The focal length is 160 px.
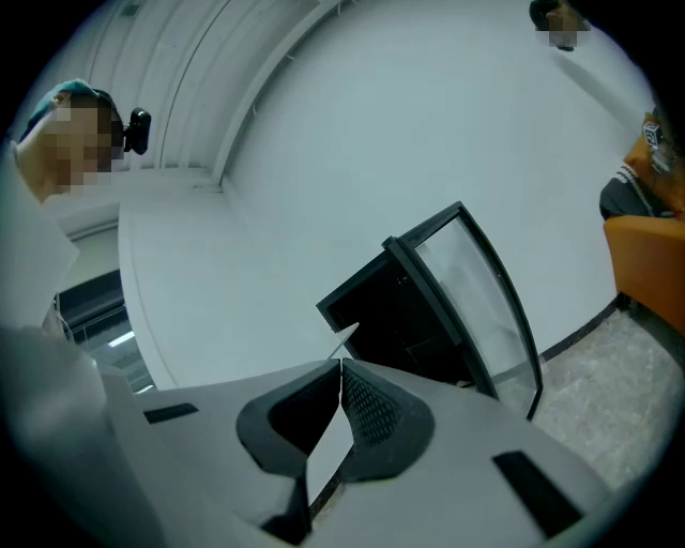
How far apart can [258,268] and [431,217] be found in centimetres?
120.7

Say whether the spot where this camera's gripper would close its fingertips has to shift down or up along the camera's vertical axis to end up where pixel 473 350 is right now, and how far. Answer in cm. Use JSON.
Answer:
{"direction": "down", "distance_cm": 14.6}

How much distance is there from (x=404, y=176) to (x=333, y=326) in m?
0.769

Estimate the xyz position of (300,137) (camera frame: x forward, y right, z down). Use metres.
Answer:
(0.896, -0.293, -0.952)

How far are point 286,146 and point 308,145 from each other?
0.215 metres

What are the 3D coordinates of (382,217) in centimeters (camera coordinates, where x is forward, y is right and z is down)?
(77.9, 20.2, -29.2)

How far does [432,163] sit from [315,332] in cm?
125.2

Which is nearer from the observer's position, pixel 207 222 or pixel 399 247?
pixel 399 247

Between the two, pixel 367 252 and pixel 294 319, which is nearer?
pixel 367 252

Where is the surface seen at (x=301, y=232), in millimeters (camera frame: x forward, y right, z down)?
(1004, -267, -275)

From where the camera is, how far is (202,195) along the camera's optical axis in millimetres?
1142

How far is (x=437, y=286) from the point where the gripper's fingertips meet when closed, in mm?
342

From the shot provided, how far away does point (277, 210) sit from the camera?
3.480 ft

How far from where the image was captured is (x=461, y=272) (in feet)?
2.190

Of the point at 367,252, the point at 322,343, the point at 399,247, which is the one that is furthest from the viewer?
the point at 322,343

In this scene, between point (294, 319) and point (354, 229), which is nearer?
point (354, 229)

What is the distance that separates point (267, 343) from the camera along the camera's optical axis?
0.924 meters

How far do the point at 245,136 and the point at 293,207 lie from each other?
3.490 ft

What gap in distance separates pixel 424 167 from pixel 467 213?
1.128ft

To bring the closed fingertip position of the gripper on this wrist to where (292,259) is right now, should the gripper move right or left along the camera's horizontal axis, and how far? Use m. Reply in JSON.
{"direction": "left", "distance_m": 0.332}

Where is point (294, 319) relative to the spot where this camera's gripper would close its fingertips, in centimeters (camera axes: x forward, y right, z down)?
(103.0, -34.4, 27.0)

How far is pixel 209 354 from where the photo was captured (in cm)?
66.5

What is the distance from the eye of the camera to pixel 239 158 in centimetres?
118.1

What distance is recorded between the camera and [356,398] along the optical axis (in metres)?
0.081

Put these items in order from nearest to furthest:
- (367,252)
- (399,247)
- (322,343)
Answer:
1. (399,247)
2. (367,252)
3. (322,343)

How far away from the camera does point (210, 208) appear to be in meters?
1.142

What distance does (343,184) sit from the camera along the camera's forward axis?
2.748 feet
